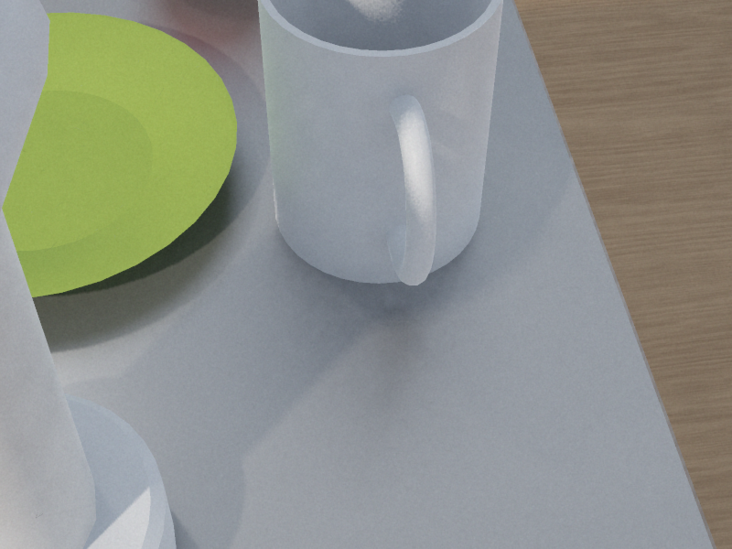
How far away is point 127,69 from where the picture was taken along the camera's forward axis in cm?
53.0

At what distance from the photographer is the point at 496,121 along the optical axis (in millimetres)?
525

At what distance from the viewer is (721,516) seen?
1133mm

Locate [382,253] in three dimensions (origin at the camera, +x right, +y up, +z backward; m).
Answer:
(0.006, 0.008, -0.452)

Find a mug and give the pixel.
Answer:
(360, 121)

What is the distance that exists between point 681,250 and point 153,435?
1.02 meters

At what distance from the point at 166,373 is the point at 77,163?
0.12 m

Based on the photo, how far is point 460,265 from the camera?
47.2 cm

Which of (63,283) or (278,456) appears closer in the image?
(278,456)

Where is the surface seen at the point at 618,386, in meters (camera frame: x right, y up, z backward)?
(0.092, -0.041, -0.435)

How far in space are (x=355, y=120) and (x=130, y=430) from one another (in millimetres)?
126

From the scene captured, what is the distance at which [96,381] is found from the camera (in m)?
0.44

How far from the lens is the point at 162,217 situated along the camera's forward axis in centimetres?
47.0

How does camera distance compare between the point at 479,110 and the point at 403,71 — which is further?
the point at 479,110

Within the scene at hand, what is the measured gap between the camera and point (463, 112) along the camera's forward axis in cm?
41.2

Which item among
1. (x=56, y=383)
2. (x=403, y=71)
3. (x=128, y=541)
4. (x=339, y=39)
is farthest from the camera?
(x=339, y=39)

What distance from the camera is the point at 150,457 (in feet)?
1.24

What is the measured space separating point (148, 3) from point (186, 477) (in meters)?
0.27
